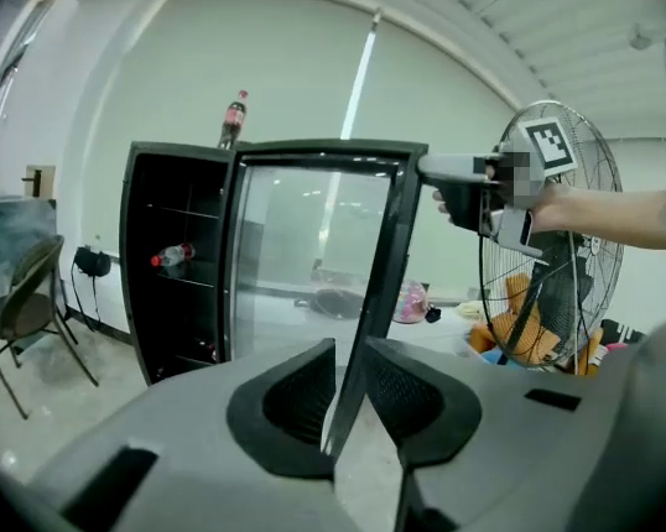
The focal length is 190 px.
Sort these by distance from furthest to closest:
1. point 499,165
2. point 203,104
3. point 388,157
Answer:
point 203,104, point 388,157, point 499,165

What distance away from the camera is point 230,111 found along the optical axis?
432 mm

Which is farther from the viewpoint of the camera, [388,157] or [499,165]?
[388,157]

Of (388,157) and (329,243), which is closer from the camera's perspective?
(388,157)

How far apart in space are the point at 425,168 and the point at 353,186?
116 mm

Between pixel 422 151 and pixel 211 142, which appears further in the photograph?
pixel 211 142

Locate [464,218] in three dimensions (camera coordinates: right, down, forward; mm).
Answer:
(189, -66, 227)

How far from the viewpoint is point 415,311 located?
1.100m

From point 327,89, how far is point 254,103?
0.429 meters

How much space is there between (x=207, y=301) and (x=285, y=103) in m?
1.102

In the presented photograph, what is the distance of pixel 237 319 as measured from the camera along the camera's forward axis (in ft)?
1.461

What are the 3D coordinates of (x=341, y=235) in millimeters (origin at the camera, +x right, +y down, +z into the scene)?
(13, -49, 300)

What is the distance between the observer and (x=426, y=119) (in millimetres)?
956

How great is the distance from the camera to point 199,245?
695mm

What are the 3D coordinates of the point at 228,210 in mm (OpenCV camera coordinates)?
(-225, -113, 364)

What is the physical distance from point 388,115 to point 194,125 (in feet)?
3.774

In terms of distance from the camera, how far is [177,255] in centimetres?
58.2

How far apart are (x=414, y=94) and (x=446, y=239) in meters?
1.070

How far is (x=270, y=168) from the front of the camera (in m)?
0.332

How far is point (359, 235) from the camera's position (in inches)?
11.25

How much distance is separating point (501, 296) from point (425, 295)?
1087mm

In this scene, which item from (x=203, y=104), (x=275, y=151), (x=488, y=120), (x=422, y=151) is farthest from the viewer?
(x=488, y=120)

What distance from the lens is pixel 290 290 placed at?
36.7 cm
